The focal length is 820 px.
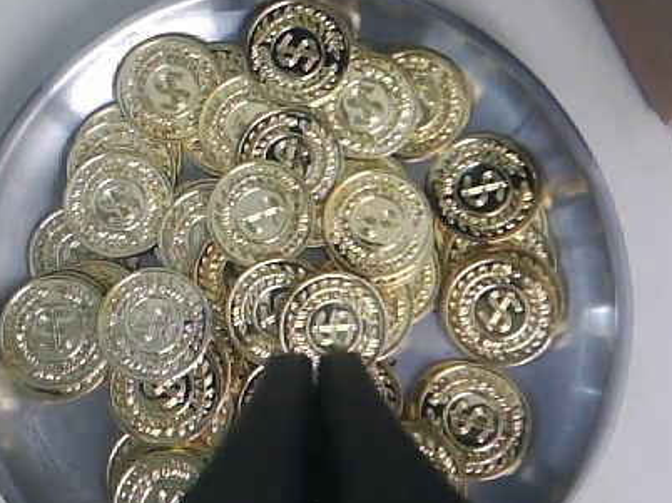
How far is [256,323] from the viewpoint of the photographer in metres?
0.253

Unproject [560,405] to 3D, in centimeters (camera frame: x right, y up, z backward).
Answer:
(6.7, -4.6, -25.7)

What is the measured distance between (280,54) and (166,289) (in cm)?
8.2

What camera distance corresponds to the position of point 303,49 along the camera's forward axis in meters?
0.256

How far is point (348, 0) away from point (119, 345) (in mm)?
128

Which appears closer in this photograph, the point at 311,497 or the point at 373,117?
the point at 311,497

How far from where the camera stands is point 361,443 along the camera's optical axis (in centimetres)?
9.1

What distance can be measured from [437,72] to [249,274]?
0.285 feet

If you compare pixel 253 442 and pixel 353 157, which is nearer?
pixel 253 442

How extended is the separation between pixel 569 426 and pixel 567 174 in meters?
0.076

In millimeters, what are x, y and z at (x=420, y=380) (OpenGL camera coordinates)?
(26, -39, -258)

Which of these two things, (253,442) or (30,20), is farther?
(30,20)

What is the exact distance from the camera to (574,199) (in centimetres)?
25.7

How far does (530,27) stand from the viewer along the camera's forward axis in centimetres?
26.5

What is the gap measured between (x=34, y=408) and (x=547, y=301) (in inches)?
6.27

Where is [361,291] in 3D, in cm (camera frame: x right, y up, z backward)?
(0.8, -1.2, -25.4)

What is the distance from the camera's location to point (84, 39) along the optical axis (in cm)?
26.4

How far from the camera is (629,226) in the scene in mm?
264

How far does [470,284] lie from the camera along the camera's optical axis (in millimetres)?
257

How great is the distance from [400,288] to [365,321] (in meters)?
0.015

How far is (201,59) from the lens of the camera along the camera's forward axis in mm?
257
